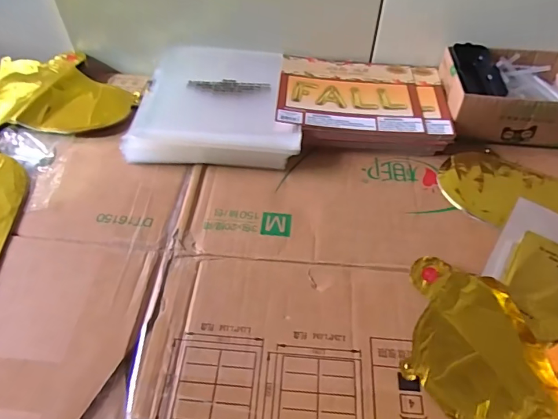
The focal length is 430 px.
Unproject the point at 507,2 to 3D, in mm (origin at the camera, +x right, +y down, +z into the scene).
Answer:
(361, -326, 672)

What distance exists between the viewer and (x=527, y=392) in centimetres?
37.0

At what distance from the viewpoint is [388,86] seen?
24.59 inches

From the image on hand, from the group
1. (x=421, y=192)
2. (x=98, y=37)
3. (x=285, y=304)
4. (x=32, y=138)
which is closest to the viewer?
(x=285, y=304)

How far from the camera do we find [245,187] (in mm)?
527

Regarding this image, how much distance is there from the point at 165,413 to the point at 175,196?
0.250 m

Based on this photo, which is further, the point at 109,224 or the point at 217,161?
the point at 217,161

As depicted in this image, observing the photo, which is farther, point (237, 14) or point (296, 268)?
point (237, 14)

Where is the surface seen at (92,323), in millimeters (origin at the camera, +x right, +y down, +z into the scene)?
(-179, 110, 409)

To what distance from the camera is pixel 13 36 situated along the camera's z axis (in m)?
1.045

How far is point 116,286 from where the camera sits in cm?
43.7

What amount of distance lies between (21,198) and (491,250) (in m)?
0.547

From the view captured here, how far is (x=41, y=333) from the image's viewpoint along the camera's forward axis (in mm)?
401

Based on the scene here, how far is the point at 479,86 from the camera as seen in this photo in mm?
602

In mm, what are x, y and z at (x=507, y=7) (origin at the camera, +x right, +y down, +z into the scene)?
(361, -320, 675)

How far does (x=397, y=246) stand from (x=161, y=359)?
269 mm

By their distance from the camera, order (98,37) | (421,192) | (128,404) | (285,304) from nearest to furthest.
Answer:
(128,404) → (285,304) → (421,192) → (98,37)

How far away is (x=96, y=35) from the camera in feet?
2.206

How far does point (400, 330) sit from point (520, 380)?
4.25 inches

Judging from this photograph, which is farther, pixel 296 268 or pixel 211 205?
pixel 211 205

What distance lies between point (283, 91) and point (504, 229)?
13.11 inches

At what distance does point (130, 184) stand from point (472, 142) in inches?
18.04

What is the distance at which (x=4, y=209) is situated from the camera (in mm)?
502
